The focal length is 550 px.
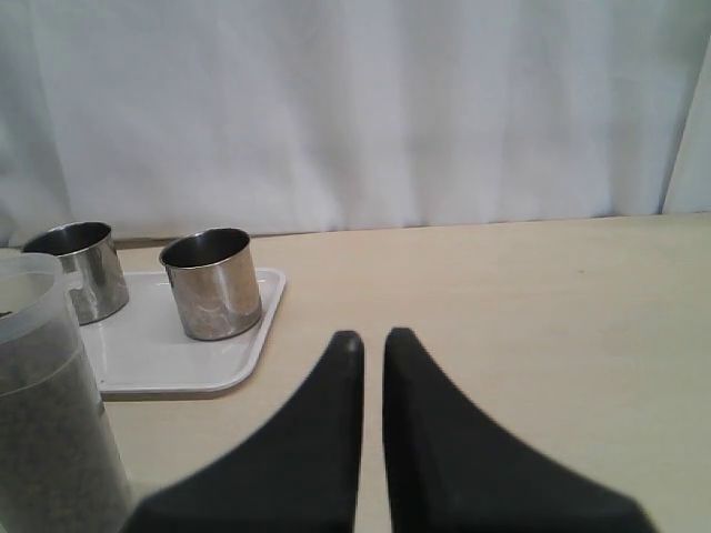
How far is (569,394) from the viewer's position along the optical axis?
420mm

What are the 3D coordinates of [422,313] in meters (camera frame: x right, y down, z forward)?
(0.067, 0.067, 0.533)

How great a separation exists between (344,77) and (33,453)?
0.493 m

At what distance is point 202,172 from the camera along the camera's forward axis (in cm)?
68.7

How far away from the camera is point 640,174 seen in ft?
2.298

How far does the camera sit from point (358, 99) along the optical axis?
648 mm

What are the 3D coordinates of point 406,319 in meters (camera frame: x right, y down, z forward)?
(0.050, 0.072, 0.527)

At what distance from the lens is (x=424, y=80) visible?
2.098 ft

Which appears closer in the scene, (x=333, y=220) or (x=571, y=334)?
(x=571, y=334)

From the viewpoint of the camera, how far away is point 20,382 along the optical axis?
0.853 ft

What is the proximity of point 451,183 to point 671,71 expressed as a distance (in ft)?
0.916

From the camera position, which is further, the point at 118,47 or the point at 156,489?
the point at 118,47

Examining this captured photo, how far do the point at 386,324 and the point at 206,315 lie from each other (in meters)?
0.168

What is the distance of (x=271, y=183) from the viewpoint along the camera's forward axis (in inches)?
27.38

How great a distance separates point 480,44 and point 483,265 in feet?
0.820

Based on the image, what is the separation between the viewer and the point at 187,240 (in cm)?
54.1

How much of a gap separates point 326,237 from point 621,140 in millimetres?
386

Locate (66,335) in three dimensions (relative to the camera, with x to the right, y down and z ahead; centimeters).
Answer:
(-14.9, 4.7, 28.6)

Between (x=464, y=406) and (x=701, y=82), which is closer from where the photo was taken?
(x=464, y=406)

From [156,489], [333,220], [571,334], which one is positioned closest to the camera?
[156,489]

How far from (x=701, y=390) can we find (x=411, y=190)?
386mm

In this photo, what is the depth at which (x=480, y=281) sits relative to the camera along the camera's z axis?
58.5 cm

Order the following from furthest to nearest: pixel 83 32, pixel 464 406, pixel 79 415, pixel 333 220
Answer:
pixel 333 220 > pixel 83 32 > pixel 79 415 > pixel 464 406
